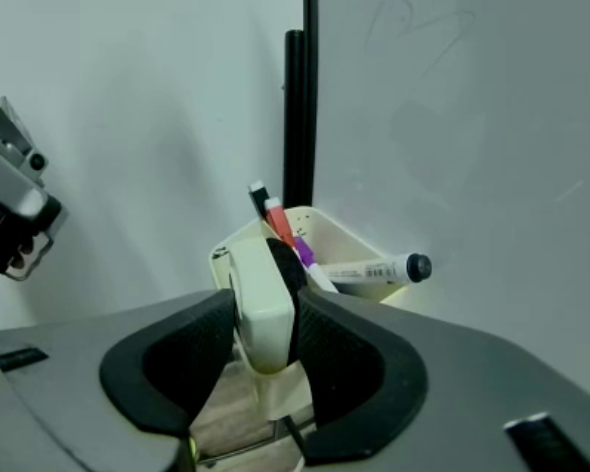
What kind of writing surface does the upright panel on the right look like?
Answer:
Whiteboard
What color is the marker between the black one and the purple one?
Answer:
Red
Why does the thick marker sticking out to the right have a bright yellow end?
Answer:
Its end is black, not yellow.
Compare the depth of the surface at (163, 277) and the eraser at (256, 304). Which is farther?
Answer:
The surface at (163, 277).
How much distance separates the camera from the surface at (161, 157)? A rough figure will do. Write numbers in words.
Answer:
Four hundred ninety-two millimetres.
